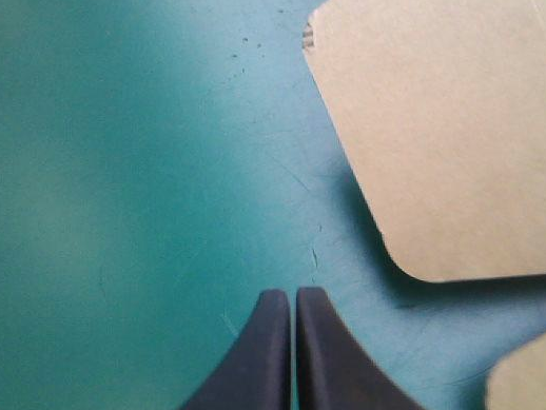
1. How far from the camera would you say the lid at (481, 121) is (inches)?
7.1
2. For this image, determine the depth of the surface at (249, 273). (in inches)
10.5
3. is the surface at (525, 223) further away than 10in from cam
(yes/no)
No.
4. Compute the depth of the surface at (174, 188) in camera coordinates. (in inches)
11.5
